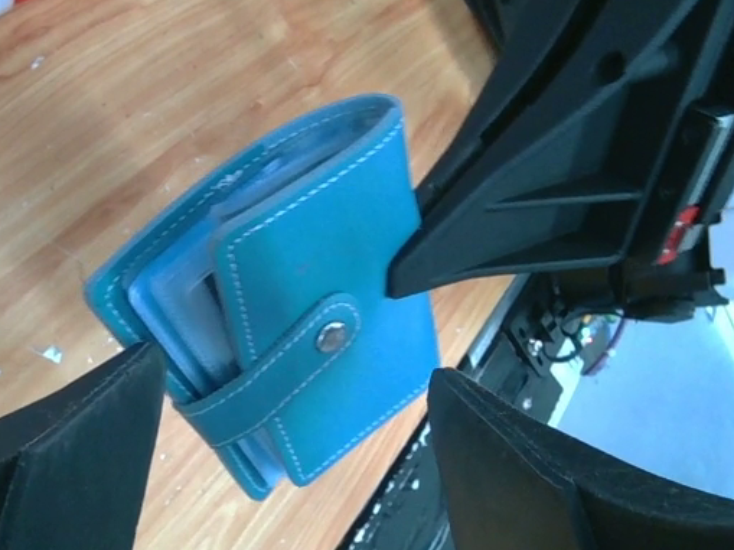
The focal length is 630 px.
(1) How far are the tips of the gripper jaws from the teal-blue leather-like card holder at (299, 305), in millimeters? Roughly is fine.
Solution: Around 18 mm to the teal-blue leather-like card holder.
